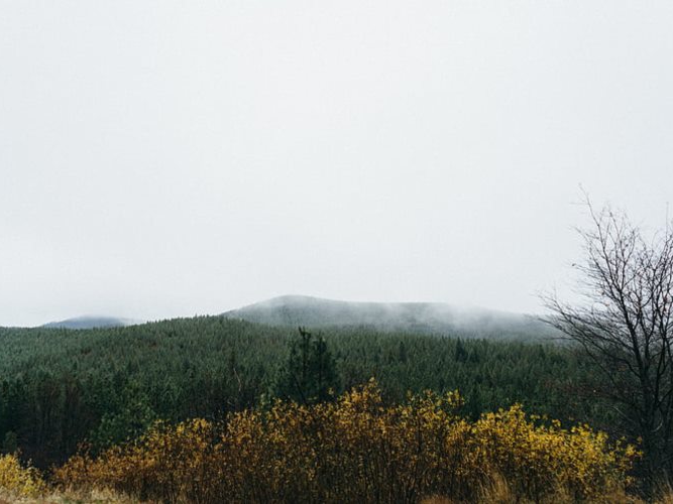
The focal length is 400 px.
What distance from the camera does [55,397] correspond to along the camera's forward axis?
69.8m

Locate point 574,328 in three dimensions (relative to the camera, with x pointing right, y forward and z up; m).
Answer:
(5.74, 9.86, -1.85)

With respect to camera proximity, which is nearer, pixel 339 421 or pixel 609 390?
pixel 339 421

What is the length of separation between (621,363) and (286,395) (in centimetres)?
3261

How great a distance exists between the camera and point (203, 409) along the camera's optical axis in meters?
61.2

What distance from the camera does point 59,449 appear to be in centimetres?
6441

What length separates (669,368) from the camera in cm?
942

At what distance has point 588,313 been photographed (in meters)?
9.95

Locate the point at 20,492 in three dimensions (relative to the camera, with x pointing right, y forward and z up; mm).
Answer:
(-7590, 9545, -5782)

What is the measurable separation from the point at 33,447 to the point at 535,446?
8603 cm

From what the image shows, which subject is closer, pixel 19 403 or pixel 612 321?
pixel 612 321

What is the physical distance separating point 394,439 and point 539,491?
8.97ft

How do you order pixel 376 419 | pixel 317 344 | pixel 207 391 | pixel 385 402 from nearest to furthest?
pixel 376 419 → pixel 385 402 → pixel 317 344 → pixel 207 391

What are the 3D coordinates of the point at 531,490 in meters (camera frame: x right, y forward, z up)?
(3.51, 7.36, -4.32)

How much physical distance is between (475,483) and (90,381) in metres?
87.5

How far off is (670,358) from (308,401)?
784 centimetres

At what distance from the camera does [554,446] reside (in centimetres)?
719

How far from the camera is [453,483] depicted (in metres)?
7.39

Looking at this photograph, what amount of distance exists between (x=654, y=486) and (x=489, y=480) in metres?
3.16

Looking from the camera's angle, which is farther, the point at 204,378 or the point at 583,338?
the point at 204,378

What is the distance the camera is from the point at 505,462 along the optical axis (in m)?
7.40

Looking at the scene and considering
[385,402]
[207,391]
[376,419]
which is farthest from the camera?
[207,391]

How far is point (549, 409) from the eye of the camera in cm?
5285
